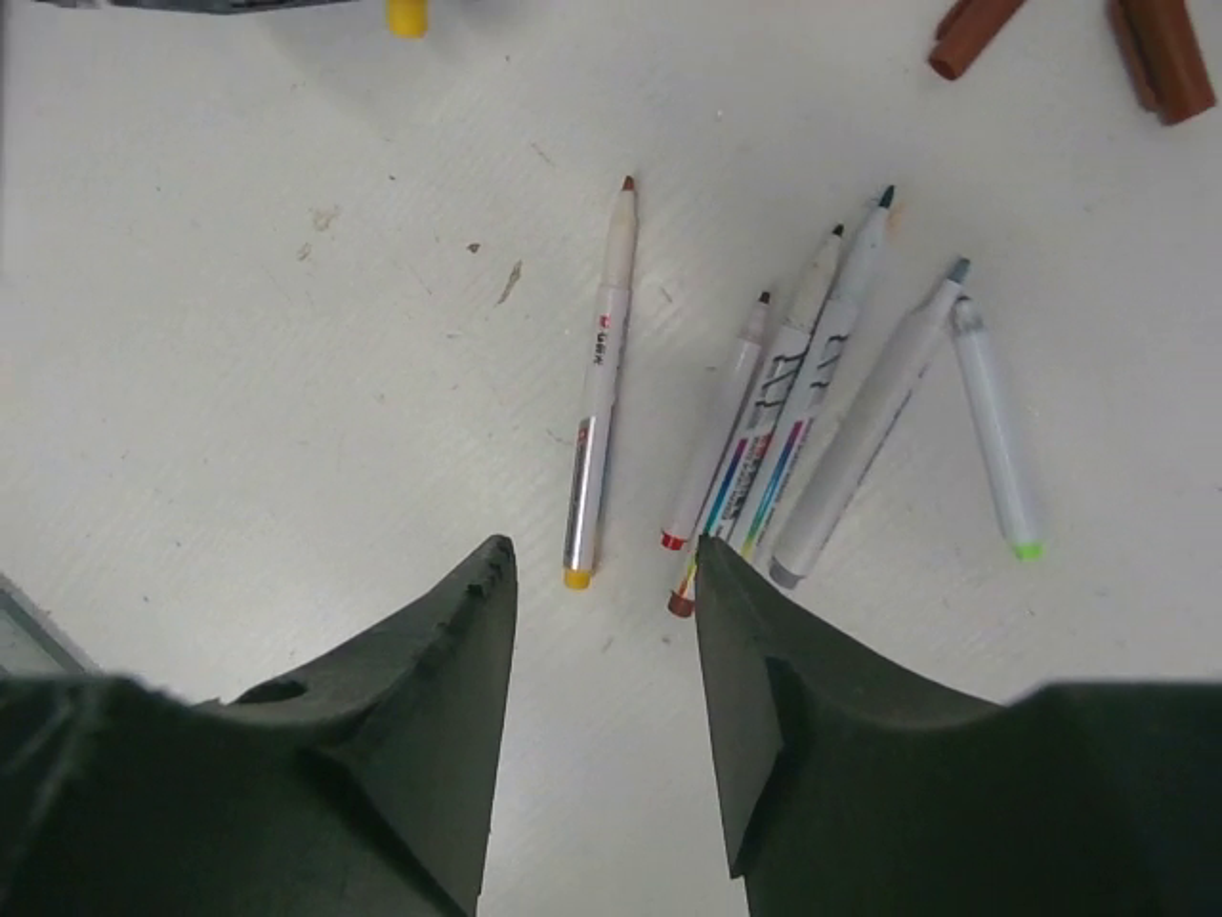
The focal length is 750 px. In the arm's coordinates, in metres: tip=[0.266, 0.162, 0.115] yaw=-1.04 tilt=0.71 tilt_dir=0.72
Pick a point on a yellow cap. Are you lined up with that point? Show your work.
Yellow cap: pixel (413, 27)
Where the gripper would land if lowered straight down: (658, 461)
Error right in the picture ≈ -0.063 m
Error up in the picture ≈ 0.123 m
Picture right, in the arm's axes = (cos(yaw), sin(yaw)) = (cos(-1.04), sin(-1.04)) = (0.506, -0.862)
Picture up, in the arm's axes = (-sin(yaw), cos(yaw)) = (0.862, 0.506)
Move = error right × picture right + error up × picture up = -0.063 × (0.506, -0.862) + 0.123 × (0.862, 0.506) = (0.074, 0.117) m
Target = tip + move = (0.266, 0.162) + (0.074, 0.117) = (0.340, 0.279) m
Length of the move = √(0.074² + 0.117²) = 0.138 m
Lined up (within 0.02 m)? 0.138 ≥ 0.02, so no
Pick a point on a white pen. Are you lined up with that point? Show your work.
White pen: pixel (621, 237)
Where the gripper would land if lowered straight down: (658, 461)
Error right in the picture ≈ -0.013 m
Error up in the picture ≈ 0.071 m
Picture right, in the arm's axes = (cos(yaw), sin(yaw)) = (cos(-1.04), sin(-1.04)) = (0.506, -0.862)
Picture up, in the arm's axes = (-sin(yaw), cos(yaw)) = (0.862, 0.506)
Move = error right × picture right + error up × picture up = -0.013 × (0.506, -0.862) + 0.071 × (0.862, 0.506) = (0.055, 0.047) m
Target = tip + move = (0.266, 0.162) + (0.055, 0.047) = (0.321, 0.209) m
Length of the move = √(0.055² + 0.047²) = 0.072 m
Lined up (within 0.02 m)? 0.072 ≥ 0.02, so no
